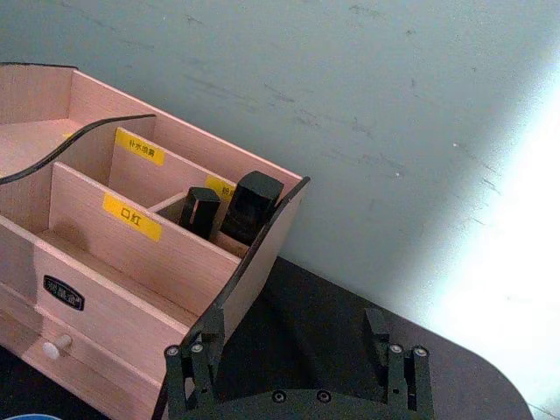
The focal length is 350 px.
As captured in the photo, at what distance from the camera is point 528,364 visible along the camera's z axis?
42.1cm

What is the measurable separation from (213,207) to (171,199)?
0.144ft

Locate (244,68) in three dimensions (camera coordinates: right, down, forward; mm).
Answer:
(-37, -159, 385)

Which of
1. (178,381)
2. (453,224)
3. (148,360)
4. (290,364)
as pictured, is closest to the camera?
(178,381)

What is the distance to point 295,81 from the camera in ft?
1.23

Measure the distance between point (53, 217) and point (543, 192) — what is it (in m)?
0.46

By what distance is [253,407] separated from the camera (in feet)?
0.33

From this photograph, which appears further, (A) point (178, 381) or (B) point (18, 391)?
(B) point (18, 391)

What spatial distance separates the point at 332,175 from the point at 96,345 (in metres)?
0.29

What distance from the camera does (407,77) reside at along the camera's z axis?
0.34m

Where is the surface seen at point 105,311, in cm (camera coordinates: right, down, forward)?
(-9.8, 5.8, 19.5)

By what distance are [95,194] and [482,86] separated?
35.5cm

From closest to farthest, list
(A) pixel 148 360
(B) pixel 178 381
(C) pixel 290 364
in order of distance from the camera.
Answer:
1. (B) pixel 178 381
2. (A) pixel 148 360
3. (C) pixel 290 364

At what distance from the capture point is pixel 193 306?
25.0cm

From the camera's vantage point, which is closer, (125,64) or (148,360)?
(148,360)

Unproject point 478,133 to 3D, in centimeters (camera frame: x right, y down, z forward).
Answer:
(20.2, -7.7, 34.5)

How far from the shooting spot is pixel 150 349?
7.58 inches

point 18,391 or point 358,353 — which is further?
point 358,353

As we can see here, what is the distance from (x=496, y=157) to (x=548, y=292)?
172mm

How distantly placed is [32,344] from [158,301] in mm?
85

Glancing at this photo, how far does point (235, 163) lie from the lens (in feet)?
1.07

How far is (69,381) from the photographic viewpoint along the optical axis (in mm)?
220

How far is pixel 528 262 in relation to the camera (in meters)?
0.38
